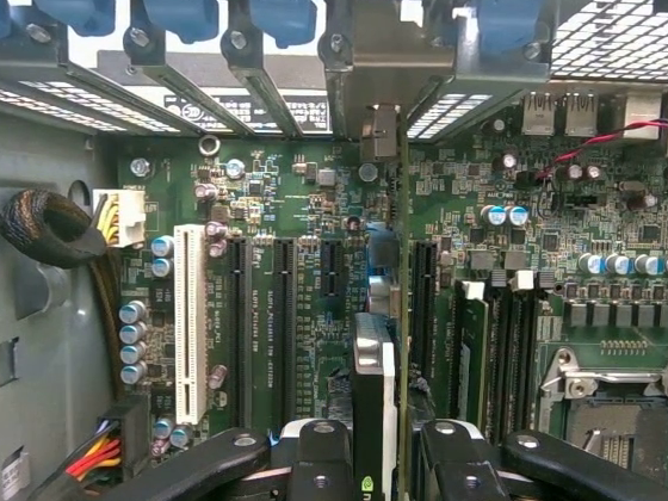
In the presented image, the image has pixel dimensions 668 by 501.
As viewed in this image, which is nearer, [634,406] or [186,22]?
[186,22]

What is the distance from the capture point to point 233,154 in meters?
0.207

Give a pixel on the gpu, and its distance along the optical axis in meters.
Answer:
[375, 412], 0.124 meters

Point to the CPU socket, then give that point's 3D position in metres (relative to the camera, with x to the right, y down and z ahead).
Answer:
(619, 395), at (0.133, 0.067, 0.212)

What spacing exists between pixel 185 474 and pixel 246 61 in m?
0.082

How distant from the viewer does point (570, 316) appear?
20.8cm

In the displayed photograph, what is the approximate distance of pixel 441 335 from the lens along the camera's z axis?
212mm

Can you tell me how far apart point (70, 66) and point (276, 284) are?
126 millimetres

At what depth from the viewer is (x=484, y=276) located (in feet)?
0.673

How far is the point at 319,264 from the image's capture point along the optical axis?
0.211m

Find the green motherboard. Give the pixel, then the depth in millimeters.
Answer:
(304, 228), 209 millimeters

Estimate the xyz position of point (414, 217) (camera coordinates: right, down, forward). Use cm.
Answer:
(3.6, -1.5, 20.8)

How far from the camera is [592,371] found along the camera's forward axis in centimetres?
21.2

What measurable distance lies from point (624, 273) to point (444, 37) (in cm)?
16.1

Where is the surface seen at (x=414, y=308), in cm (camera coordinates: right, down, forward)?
(3.6, 2.6, 20.9)

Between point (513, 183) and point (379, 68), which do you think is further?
point (513, 183)

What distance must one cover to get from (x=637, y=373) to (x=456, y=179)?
12.3cm

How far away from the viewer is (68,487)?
16.9cm

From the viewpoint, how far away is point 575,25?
11.9 cm

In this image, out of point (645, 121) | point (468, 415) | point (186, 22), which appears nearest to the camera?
point (186, 22)
